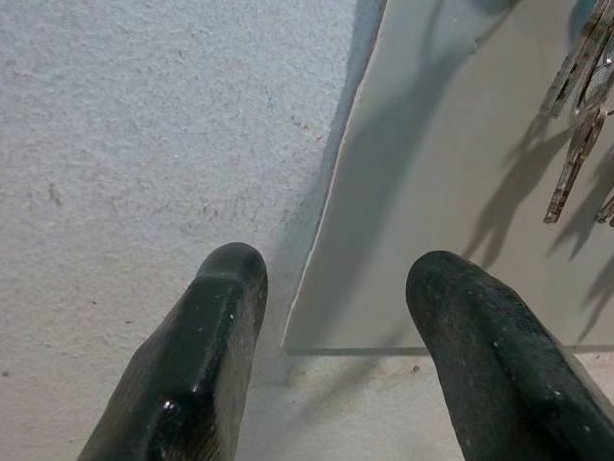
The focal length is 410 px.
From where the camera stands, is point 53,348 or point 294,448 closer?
point 53,348

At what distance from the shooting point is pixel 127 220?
0.144m

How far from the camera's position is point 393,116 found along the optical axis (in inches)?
6.08

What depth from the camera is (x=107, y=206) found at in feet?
0.458

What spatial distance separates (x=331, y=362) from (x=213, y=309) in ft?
0.504

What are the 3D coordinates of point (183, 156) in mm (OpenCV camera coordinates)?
(-43, -25, 140)

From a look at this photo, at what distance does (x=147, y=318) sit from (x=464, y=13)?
0.552ft

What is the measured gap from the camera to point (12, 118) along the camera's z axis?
0.392 ft

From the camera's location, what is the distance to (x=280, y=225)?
16.3 centimetres

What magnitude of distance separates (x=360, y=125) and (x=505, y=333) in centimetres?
10.5

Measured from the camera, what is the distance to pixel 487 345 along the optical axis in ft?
0.216

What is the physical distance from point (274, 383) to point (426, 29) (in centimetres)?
17.2

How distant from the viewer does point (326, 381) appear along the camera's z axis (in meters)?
0.215

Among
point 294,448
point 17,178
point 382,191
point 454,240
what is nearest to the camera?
point 17,178

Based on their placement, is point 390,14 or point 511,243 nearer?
point 390,14

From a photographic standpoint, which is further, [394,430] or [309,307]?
[394,430]

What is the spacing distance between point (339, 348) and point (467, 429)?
134 millimetres

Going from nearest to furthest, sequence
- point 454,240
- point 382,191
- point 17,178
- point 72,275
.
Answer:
1. point 17,178
2. point 72,275
3. point 382,191
4. point 454,240

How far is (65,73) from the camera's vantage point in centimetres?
11.8

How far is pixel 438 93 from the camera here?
0.507 ft

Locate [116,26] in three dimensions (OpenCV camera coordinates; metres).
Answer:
(-0.055, -0.060, 0.117)

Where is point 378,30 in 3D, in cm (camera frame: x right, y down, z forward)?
(2.5, -7.0, 13.9)

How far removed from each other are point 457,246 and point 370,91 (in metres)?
0.090
